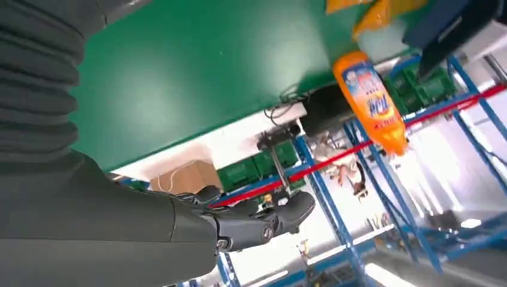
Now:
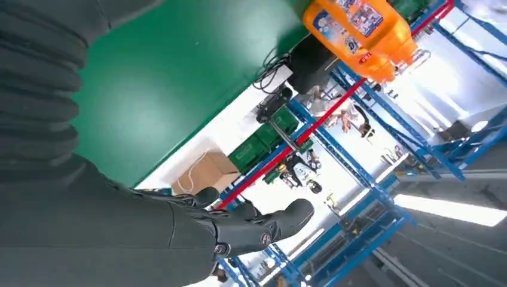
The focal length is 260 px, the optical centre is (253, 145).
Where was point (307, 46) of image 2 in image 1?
[329, 94]
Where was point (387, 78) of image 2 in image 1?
[396, 151]
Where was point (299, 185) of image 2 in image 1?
hidden
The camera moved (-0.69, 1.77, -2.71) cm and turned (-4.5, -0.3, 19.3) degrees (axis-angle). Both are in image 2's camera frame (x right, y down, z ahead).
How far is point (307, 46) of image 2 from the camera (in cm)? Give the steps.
Same point in image 1: (329, 94)
Lens distortion: small
Corrected for the turn = (329, 94) rotated by (4.5, 0.3, -19.3) degrees = (307, 49)
Shift in y = 49 - 46 = 3 px, too small to triangulate
Depth ~ 78.4 cm
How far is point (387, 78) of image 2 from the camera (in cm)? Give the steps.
Same point in image 1: (396, 151)
Lens distortion: small
Corrected for the turn = (396, 151) rotated by (4.5, 0.3, -19.3) degrees = (389, 83)
Shift in y = 83 - 78 = 5 px, too small to triangulate
Depth ~ 60.8 cm
